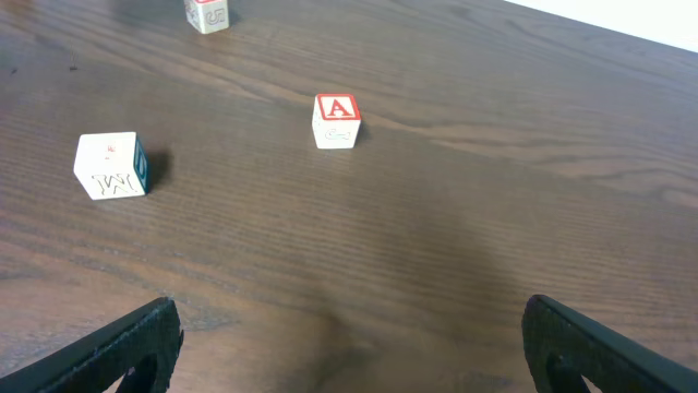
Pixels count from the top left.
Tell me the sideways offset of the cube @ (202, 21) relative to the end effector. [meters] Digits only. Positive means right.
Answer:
-0.136
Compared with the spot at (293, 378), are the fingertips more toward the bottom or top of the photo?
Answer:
top
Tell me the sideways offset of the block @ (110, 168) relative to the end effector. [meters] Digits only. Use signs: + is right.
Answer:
-0.136
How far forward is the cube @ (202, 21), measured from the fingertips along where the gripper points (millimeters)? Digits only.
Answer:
294
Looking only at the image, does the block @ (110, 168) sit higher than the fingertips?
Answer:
yes
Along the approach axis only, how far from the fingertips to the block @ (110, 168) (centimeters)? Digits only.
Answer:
11.8
